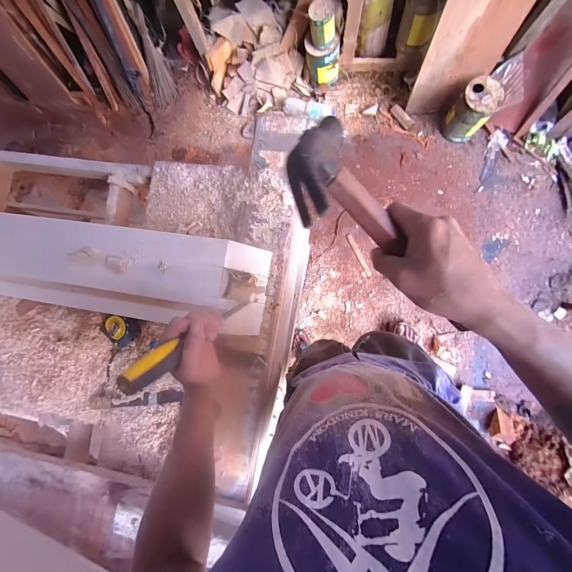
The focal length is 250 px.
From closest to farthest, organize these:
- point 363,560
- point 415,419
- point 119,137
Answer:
point 363,560 → point 415,419 → point 119,137

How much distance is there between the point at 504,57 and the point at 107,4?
6.255 feet

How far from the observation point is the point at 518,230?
1264mm

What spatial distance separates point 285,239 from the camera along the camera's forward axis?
0.528 meters

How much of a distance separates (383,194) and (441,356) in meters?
0.888

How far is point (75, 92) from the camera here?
1.551 metres

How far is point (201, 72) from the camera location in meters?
1.505

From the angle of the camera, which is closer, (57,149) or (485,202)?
(485,202)

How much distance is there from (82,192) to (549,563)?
7.303 feet

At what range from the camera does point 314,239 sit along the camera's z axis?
4.415ft

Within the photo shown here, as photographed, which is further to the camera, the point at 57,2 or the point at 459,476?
the point at 57,2

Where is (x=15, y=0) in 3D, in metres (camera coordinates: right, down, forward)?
(-1.414, -1.494, 1.305)

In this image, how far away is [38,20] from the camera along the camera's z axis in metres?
1.360

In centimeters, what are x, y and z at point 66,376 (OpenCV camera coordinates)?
(-51.9, 21.3, 58.9)

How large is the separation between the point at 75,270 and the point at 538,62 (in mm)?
1961

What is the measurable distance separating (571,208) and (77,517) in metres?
2.212

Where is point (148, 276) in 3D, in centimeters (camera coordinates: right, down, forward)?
(-26.4, -1.8, 47.7)

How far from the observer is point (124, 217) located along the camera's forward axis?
26.60 inches

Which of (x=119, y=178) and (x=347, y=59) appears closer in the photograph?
(x=119, y=178)

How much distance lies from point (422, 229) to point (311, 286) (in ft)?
3.657

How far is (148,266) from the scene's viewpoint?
1.559 ft

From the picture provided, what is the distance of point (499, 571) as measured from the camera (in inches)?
5.90

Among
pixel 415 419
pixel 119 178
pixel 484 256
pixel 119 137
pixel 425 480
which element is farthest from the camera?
pixel 119 137
